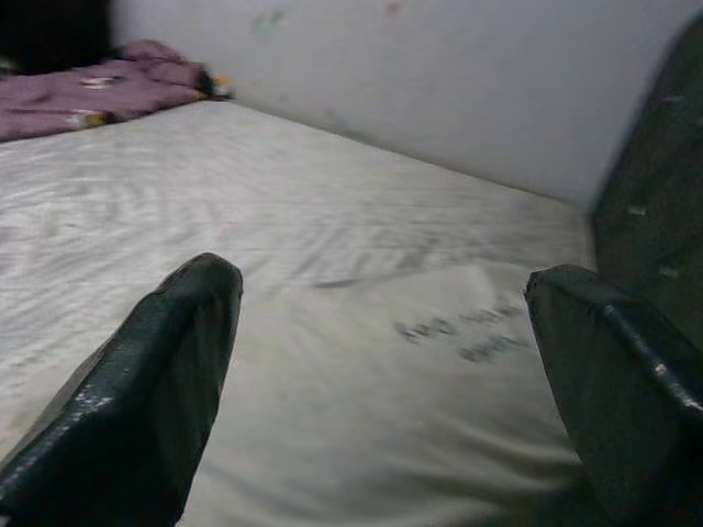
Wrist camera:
Input: How far into the scene is the spot at pixel (330, 345), counting from the camera?
Output: Around 40.4 cm
Input: Which sits closer to the camera, the spot at pixel (346, 233) or the spot at pixel (275, 493), in this frame?
Output: The spot at pixel (275, 493)
Input: What's the z-distance of the spot at pixel (199, 421) from the camera?
Output: Around 7.7 cm
Input: The spot at pixel (350, 466) and the spot at pixel (213, 189): which is further from the camera?
Output: The spot at pixel (213, 189)
Input: Work out how far the spot at pixel (370, 379) is from the camera's viewpoint.
Output: Around 37.6 cm
